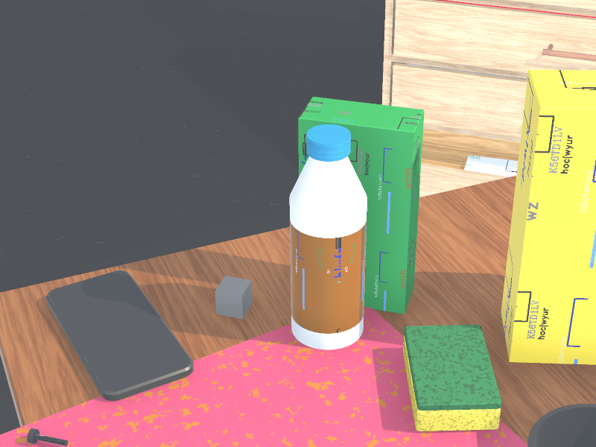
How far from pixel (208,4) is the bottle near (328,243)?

Pixel (208,4) lies at a distance from the bottle near (328,243) of about 2743 millimeters.

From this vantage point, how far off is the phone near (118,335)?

The depth of the phone near (118,335) is 791 millimeters.

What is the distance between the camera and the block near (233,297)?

In camera coordinates, the block near (233,297) has a depth of 814 millimeters.

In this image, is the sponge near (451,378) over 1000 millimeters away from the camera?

no

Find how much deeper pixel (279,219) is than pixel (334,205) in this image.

Pixel (279,219) sits deeper in the scene than pixel (334,205), by 1544 millimeters.

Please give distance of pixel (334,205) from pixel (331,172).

The Euclidean distance from pixel (334,205) to pixel (331,172) measures 22 millimeters.

